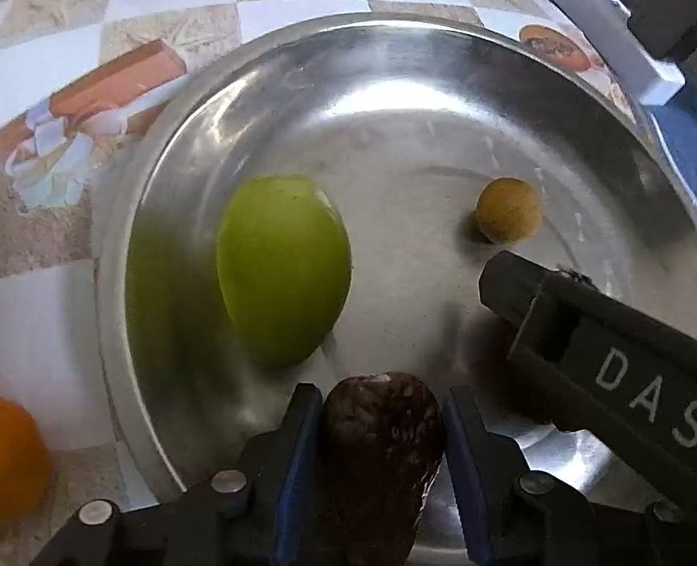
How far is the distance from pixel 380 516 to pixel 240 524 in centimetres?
4.6

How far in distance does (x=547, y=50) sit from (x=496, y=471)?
0.24 meters

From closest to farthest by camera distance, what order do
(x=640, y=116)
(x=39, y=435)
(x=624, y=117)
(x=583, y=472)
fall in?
1. (x=39, y=435)
2. (x=583, y=472)
3. (x=624, y=117)
4. (x=640, y=116)

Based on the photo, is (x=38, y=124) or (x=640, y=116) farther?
(x=640, y=116)

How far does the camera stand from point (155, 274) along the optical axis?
0.375 ft

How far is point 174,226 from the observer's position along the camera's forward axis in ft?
0.41

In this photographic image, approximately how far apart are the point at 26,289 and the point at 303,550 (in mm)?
120

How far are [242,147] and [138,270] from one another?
6.0cm

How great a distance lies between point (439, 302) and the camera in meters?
0.15

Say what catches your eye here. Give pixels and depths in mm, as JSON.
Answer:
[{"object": "steel dish", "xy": [116, 276], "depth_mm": 103}, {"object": "dark brown fruit", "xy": [380, 467], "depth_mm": 103}]

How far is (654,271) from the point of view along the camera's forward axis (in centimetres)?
17.1

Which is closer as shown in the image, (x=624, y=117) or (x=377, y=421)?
(x=377, y=421)

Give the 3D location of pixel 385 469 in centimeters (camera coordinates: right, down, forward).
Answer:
(0.8, 4.5, 10.3)

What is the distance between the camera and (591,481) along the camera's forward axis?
0.14 metres

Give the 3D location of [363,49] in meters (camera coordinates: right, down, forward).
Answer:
(0.005, -0.093, 0.162)

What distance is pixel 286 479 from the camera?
0.08 meters

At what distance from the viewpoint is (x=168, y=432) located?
9.5 cm

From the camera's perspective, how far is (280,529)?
0.07m
